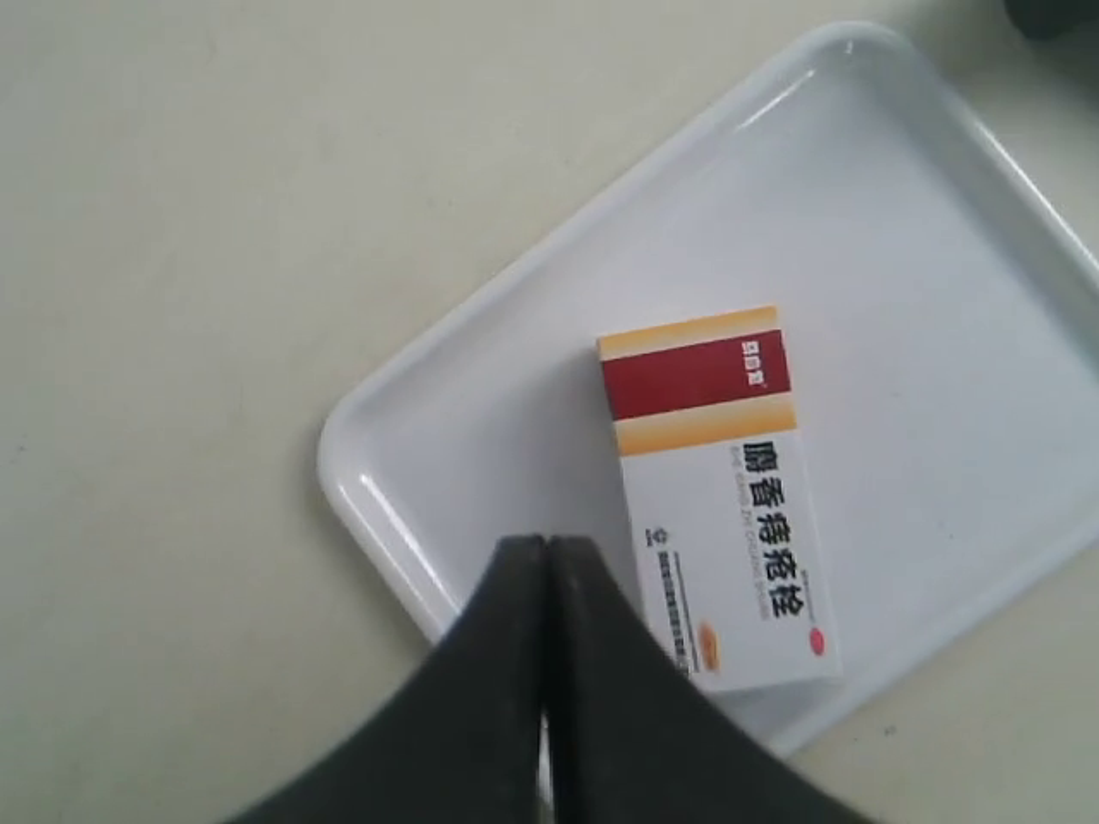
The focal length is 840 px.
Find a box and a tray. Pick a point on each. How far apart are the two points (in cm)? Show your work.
Box: pixel (727, 548), depth: about 26.4 cm
Tray: pixel (842, 193), depth: about 30.0 cm
Difference in the image plane: about 12.8 cm
Depth difference = 30.0 - 26.4 = 3.6 cm
Distance = sqrt(difference in the image plane^2 + depth difference^2) = sqrt(12.8^2 + 3.6^2) = 13.3 cm
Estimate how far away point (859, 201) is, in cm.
29.9
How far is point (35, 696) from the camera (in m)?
0.330
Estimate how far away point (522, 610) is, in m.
0.093
